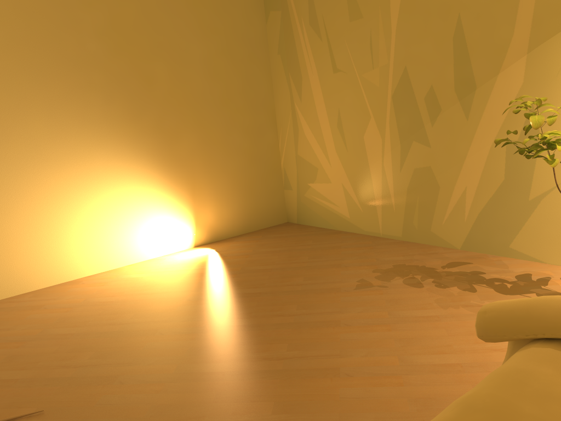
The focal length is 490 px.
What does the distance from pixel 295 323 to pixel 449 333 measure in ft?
2.02

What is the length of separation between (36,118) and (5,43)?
0.44 meters

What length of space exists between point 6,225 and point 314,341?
6.57 ft

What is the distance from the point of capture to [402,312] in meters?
2.05

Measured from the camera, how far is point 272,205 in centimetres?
398

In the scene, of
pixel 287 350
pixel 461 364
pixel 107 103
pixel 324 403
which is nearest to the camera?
pixel 324 403

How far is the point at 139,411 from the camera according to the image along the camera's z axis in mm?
1526

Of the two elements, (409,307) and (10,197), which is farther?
(10,197)

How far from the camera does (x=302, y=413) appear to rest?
1.43 meters

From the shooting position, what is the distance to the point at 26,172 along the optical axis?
286cm

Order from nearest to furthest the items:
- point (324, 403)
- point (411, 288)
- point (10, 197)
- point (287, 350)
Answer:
point (324, 403) → point (287, 350) → point (411, 288) → point (10, 197)

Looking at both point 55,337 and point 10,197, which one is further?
point 10,197

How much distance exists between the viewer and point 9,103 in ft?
9.10

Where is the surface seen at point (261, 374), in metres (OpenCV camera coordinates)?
(-0.07, 0.56, 1.67)

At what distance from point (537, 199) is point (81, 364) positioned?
7.26ft

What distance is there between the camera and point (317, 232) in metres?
3.62

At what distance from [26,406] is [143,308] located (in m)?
0.84

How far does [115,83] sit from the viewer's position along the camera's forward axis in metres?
3.13

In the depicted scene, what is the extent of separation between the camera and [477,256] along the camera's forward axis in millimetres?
2669

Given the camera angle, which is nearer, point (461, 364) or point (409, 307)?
point (461, 364)

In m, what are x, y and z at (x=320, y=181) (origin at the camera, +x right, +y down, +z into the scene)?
(0.30, -0.22, 3.66)

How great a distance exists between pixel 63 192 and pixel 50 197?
0.08 meters

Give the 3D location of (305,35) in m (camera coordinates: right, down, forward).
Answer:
(0.18, -1.25, 3.47)
